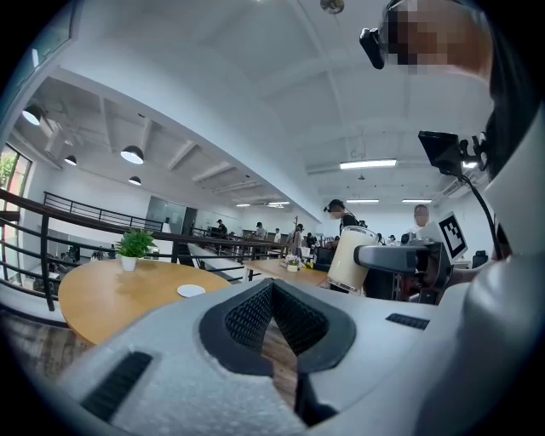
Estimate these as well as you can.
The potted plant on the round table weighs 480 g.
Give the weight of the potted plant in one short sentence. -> The potted plant weighs 480 g.
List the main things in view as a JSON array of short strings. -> ["round wooden table", "potted plant", "white round disc", "black railing", "ceiling lights", "people", "robot gripper", "robot arm"]
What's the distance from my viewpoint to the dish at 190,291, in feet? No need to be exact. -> Around 2 feet
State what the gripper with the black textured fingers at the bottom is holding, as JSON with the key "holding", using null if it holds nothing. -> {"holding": null}
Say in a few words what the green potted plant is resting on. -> On the round wooden table
